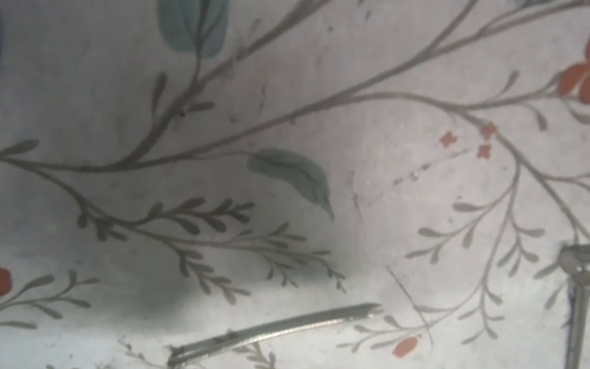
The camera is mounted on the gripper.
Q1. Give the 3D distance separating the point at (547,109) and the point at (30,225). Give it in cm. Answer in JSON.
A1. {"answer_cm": 13.2}

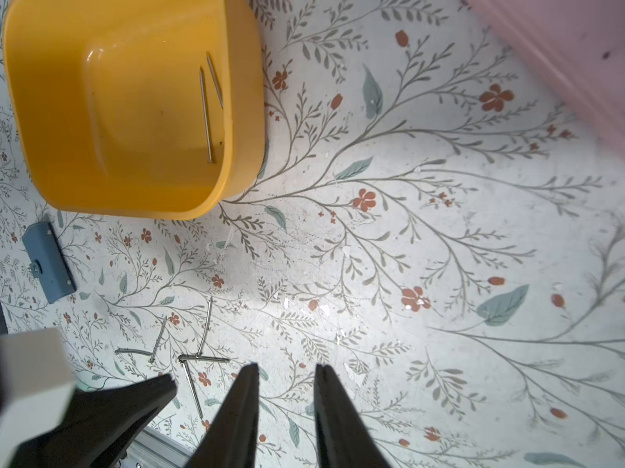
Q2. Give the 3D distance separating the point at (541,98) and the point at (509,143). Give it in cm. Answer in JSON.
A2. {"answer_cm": 2.4}

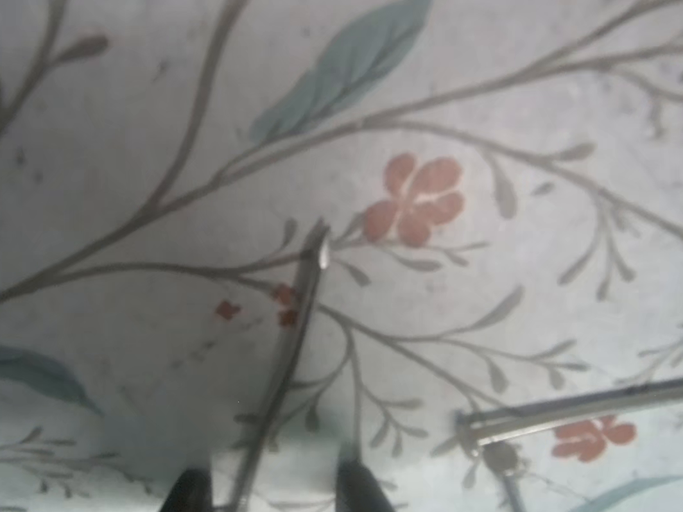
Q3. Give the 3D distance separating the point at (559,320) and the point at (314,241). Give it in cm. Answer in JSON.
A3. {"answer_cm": 4.8}

